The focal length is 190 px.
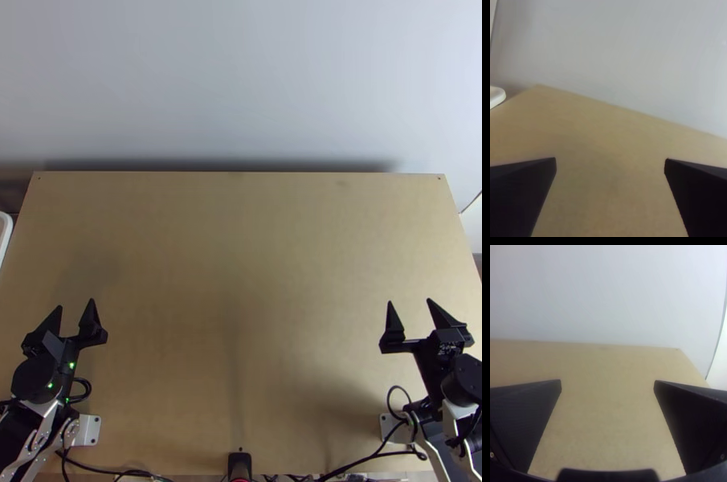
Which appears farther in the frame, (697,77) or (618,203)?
(697,77)

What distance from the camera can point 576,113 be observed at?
1.373 ft

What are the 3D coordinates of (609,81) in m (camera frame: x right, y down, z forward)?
(0.003, -0.134, 0.665)

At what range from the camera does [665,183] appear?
0.273 metres

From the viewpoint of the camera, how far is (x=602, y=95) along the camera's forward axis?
689mm

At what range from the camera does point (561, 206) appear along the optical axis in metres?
0.197

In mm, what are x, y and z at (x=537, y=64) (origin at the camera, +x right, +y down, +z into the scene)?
(-283, -213, 682)

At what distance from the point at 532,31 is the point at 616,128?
53.6 centimetres

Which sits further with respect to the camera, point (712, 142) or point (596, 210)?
point (712, 142)

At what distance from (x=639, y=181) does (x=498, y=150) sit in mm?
222

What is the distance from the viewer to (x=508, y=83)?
738 millimetres

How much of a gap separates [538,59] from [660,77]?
1.548 feet

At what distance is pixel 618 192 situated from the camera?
23.9cm

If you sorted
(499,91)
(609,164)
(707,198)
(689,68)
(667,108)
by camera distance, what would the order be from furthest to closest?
(667,108) → (689,68) → (499,91) → (609,164) → (707,198)

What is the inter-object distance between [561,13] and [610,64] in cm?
27.4

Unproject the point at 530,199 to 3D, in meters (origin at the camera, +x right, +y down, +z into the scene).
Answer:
(-0.036, 0.038, 0.075)

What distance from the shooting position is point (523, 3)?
587 millimetres

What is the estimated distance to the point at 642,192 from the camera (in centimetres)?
24.8

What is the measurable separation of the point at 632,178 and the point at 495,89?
407 mm

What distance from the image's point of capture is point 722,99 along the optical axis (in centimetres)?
61.9

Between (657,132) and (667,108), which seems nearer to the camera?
(657,132)

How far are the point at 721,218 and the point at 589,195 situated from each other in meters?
0.193

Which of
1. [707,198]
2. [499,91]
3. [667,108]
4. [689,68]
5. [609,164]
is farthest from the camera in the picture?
[667,108]
